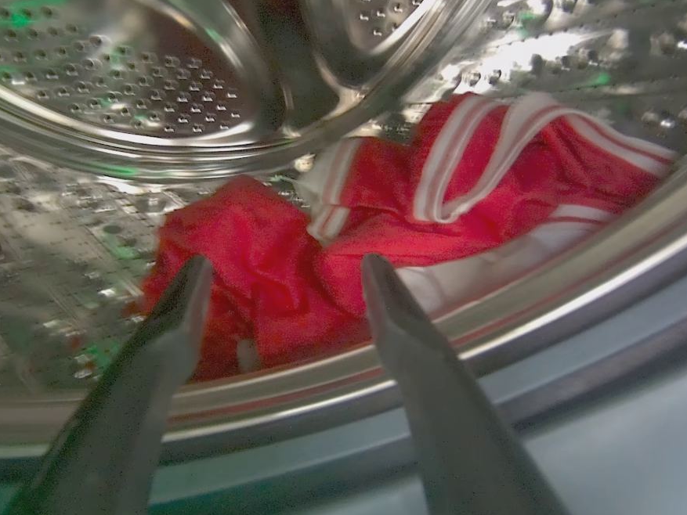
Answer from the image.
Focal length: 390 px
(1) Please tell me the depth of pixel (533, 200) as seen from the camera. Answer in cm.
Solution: approximately 22cm
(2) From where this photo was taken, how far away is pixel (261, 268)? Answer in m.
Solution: approximately 0.23m
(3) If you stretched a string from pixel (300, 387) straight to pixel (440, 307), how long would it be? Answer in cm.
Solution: approximately 8cm
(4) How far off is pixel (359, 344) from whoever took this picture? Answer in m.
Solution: approximately 0.19m
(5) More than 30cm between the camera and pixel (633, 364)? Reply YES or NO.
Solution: NO
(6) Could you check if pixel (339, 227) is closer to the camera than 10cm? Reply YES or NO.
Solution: NO
